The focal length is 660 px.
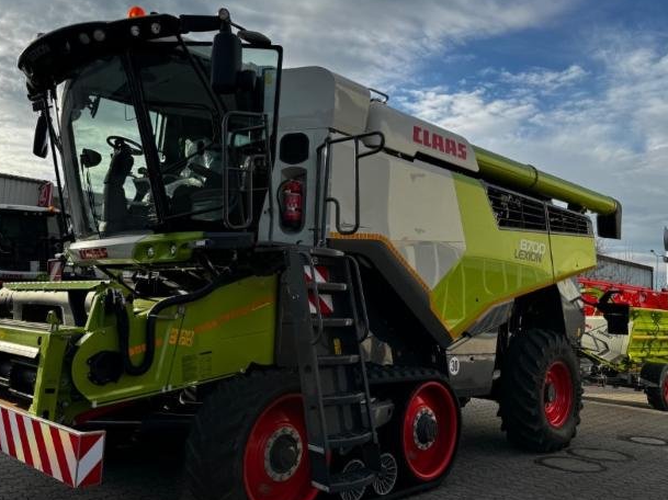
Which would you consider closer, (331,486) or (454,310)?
(331,486)

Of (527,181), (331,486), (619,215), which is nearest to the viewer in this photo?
(331,486)

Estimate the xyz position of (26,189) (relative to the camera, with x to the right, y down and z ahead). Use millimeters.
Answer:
(-8445, -1675, 18022)

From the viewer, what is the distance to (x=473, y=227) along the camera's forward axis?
5.91m

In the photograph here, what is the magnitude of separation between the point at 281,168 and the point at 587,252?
4752mm

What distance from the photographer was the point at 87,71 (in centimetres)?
443

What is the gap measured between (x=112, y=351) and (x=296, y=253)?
3.98 ft

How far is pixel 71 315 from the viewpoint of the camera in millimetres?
4509

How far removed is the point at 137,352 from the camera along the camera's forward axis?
153 inches

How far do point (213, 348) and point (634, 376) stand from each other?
7.98 metres

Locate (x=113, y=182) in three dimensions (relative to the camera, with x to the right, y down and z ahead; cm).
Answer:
(-152, -47, 454)

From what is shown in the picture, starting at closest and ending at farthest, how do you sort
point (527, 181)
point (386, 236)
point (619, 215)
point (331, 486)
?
point (331, 486) < point (386, 236) < point (527, 181) < point (619, 215)

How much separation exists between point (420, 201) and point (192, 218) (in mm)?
1933

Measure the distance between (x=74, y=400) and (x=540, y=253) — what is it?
4.84 meters

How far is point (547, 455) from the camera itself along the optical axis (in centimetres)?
661

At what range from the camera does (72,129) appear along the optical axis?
186 inches

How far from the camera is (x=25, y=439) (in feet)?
11.9

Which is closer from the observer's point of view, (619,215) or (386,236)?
(386,236)

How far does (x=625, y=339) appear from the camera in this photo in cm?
1047

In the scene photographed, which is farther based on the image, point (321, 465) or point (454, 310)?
point (454, 310)

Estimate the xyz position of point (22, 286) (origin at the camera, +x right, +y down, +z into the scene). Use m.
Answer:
(-2.45, 0.29, 5.18)

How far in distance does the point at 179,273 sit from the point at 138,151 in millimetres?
908

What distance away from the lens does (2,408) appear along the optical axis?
382cm
